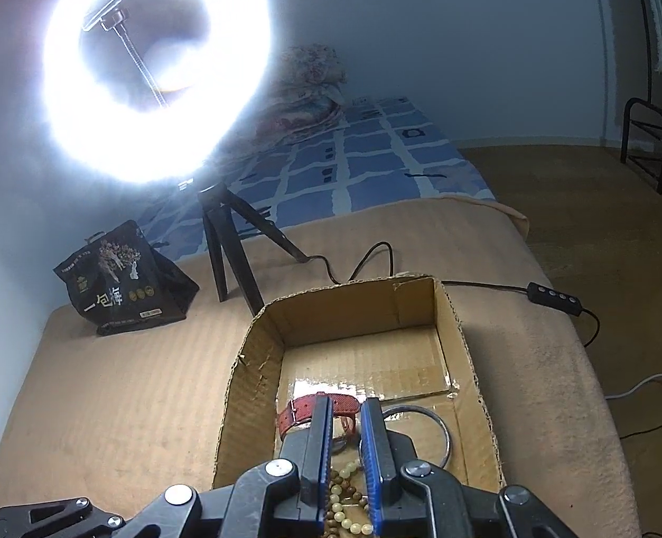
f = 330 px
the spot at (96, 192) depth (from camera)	83 centimeters
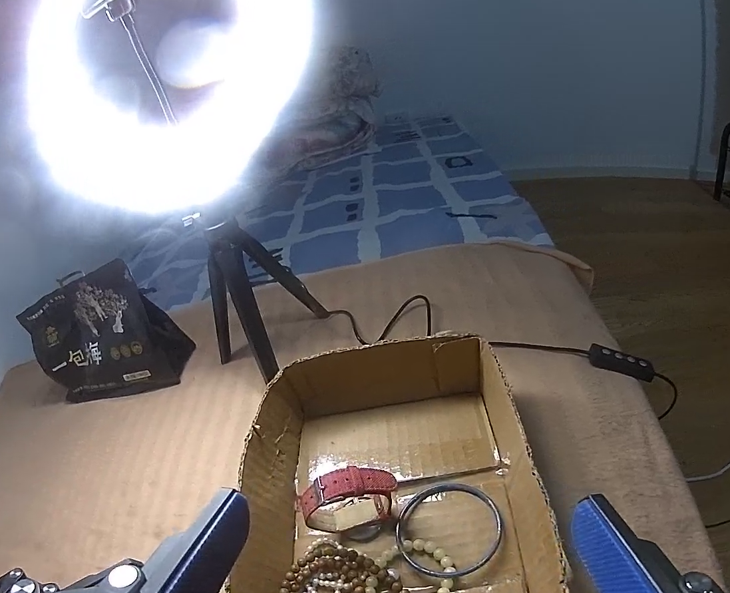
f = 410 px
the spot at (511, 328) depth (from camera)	39 centimeters
